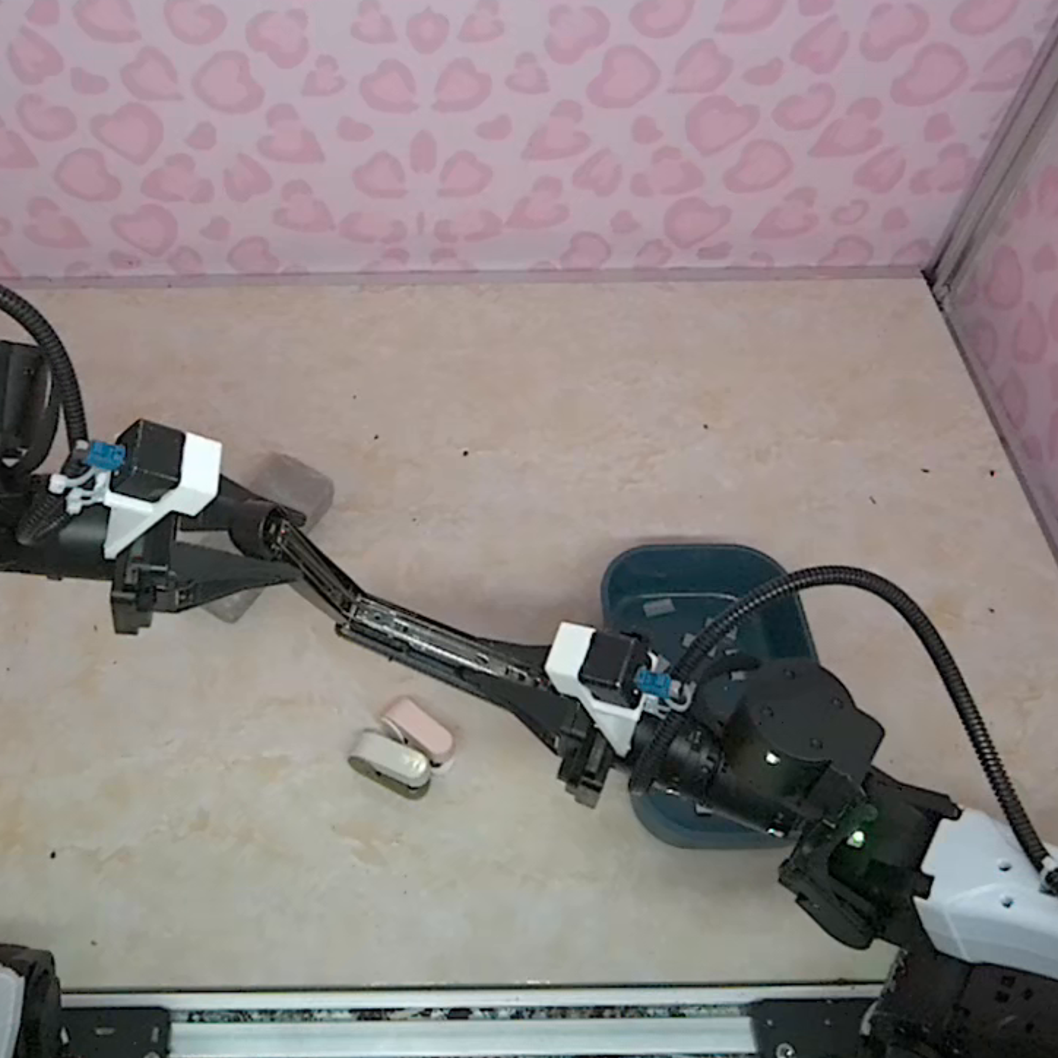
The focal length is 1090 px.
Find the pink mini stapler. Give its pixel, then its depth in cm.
(414, 724), 87.7 cm
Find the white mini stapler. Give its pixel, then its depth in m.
(382, 759), 0.864 m
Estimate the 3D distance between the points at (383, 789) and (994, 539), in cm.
62.6
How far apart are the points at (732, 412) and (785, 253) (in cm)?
24.8
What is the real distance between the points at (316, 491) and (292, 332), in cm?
23.3
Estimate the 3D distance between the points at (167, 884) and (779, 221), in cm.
91.3
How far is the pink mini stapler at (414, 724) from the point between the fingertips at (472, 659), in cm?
20.5
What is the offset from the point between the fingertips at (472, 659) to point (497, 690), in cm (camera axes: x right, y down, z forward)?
1.5, 1.8, -0.6
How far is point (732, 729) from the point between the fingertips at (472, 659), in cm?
16.7
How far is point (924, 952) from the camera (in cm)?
58.5
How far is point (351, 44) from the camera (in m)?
1.052
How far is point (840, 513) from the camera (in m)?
1.039
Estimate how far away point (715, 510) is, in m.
1.042
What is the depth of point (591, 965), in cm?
80.0
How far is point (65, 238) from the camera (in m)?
1.228
